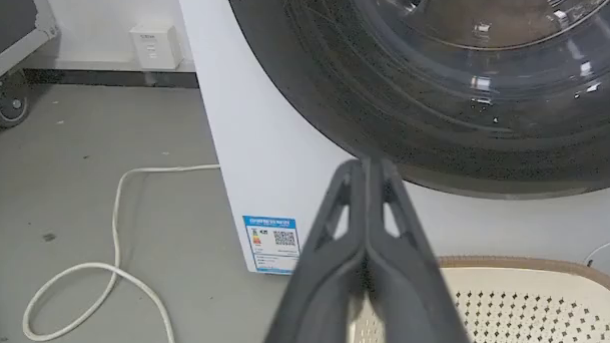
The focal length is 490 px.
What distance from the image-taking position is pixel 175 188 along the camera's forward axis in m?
0.948

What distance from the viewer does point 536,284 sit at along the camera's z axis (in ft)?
1.746

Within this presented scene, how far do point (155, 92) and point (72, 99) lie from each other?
0.201 metres

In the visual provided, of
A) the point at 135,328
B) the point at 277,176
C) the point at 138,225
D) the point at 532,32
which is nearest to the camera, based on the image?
the point at 532,32

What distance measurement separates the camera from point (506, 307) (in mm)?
562

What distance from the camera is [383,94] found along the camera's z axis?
0.460 meters

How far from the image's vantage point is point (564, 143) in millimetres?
428

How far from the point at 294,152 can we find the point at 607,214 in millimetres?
364

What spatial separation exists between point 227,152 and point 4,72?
759mm

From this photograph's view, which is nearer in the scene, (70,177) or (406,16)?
(406,16)

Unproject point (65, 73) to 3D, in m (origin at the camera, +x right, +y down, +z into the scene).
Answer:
(-0.603, -0.250, 1.315)

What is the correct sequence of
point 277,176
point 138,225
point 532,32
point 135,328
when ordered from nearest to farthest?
point 532,32, point 277,176, point 135,328, point 138,225

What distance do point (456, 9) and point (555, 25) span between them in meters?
0.097

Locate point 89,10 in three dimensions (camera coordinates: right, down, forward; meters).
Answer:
(-0.496, -0.374, 1.184)

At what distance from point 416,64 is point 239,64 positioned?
177mm

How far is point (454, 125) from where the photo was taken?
1.490 feet

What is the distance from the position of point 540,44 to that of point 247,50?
290mm

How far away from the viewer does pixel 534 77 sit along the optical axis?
1.516 feet

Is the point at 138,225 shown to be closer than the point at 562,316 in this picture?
No

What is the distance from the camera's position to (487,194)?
48.2 centimetres

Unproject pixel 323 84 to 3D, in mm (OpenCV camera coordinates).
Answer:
(17, -81, 459)

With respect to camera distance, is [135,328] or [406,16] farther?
[135,328]

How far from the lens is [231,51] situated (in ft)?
1.618
